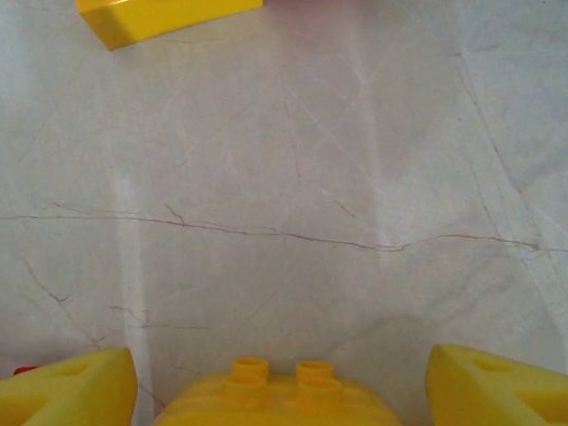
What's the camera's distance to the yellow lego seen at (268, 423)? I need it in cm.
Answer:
7.2 cm.
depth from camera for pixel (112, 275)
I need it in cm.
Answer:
Close to 11.4 cm.
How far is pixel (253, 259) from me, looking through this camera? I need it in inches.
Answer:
About 4.5 in from the camera.
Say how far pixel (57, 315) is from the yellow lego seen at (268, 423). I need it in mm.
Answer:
Roughly 72 mm.
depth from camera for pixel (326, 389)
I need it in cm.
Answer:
Estimated at 7.9 cm.
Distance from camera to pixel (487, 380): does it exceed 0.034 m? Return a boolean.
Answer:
true
